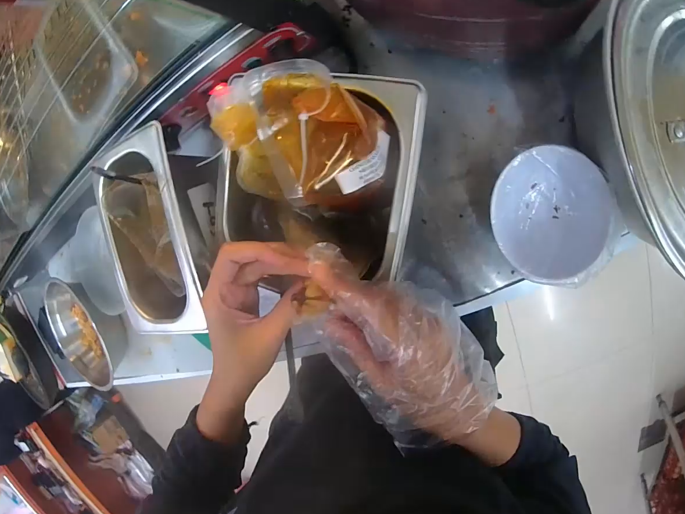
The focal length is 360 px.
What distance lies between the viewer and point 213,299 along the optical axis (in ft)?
0.775

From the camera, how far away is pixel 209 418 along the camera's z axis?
0.858ft

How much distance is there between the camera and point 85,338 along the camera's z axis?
0.538 m

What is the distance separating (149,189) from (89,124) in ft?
0.372

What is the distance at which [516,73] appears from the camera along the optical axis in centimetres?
26.8

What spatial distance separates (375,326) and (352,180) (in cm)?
9.7

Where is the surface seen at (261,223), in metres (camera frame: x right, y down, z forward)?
(-0.070, -0.029, 0.305)

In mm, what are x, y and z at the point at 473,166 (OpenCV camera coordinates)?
(120, -80, 304)

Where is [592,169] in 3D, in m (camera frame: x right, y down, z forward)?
(0.185, -0.059, 0.210)

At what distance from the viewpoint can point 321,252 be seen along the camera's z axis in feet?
0.790

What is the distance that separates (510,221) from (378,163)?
0.460 ft

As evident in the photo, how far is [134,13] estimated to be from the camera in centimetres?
23.0

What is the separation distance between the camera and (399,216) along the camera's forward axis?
0.796ft

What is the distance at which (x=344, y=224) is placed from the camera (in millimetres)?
320

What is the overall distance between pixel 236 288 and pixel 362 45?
0.258 m

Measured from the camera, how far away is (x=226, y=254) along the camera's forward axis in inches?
9.06
